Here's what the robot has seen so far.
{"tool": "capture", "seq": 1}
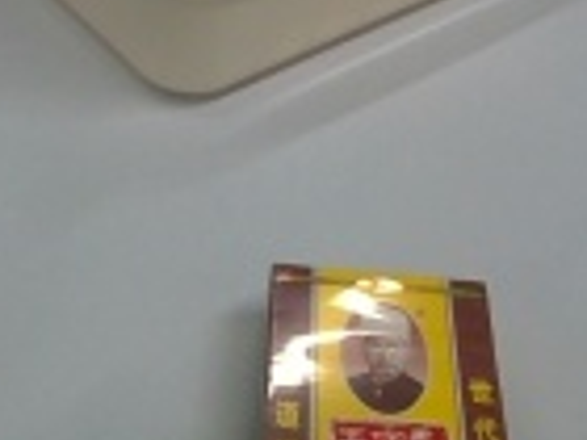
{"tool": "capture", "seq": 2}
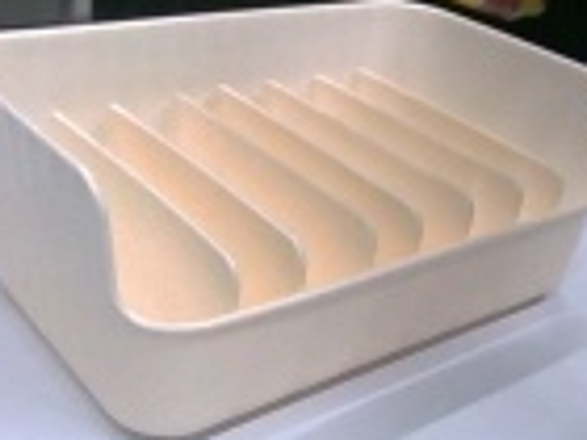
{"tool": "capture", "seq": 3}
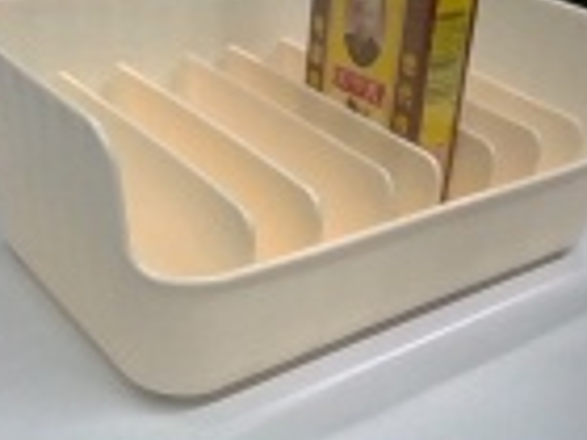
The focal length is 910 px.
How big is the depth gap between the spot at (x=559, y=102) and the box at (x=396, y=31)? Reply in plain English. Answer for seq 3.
Depth difference is 8.1 cm.
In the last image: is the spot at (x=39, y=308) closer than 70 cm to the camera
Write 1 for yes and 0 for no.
1
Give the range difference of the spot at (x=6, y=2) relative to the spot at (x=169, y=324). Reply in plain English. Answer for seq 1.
Around 9.1 cm, I think.
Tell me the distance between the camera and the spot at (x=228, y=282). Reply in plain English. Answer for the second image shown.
Approximately 26.9 cm.
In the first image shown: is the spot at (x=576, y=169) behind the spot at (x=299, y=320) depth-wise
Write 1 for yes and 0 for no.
1
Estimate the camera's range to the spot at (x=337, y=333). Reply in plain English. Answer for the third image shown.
Depth: 30.1 cm.
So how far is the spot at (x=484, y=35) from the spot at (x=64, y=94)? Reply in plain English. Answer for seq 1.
~16.8 cm
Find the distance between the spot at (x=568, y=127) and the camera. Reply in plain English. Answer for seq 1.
Roughly 33.5 cm.
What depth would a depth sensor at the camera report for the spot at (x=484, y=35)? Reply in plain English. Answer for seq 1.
36.8 cm.
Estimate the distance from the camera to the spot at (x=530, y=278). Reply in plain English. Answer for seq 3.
About 36.5 cm.
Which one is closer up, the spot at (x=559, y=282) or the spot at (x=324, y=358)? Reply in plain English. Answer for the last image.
The nearer one is the spot at (x=324, y=358).
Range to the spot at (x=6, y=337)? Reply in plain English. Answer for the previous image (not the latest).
Looks like 32.4 cm.
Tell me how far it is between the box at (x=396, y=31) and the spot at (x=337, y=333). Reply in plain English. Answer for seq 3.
10.3 cm or so.
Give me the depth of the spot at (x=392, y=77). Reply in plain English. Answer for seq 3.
Close to 31.3 cm.
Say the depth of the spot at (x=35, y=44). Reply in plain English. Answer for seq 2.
Close to 33.6 cm.
